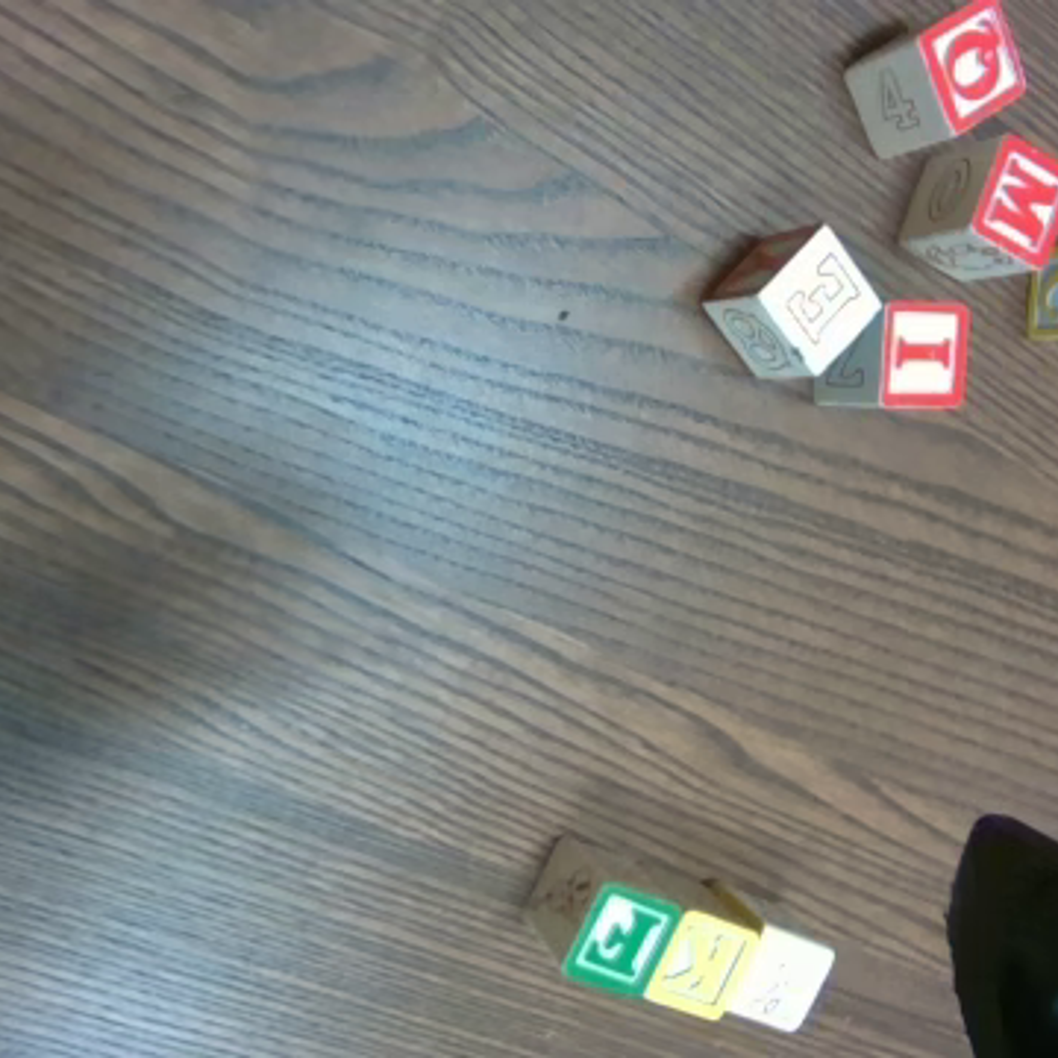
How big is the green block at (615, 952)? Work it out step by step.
True size ~ 2.9 cm
Opposite edges: (600, 986), (643, 895)
Apparent size = sqrt((643 - 600)**2 + (986 - 895)**2) = 101 px
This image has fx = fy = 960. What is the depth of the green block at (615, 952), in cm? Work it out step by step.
Depth = focal length * true size / apparent size = 960 * 2.9 / 101 = 27.6 cm
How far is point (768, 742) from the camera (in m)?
0.314
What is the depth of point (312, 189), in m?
0.248
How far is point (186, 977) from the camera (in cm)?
26.9
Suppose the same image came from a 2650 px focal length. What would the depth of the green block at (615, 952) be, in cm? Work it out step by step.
Depth = focal length * true size / apparent size = 2650 * 2.9 / 101 = 76.1 cm
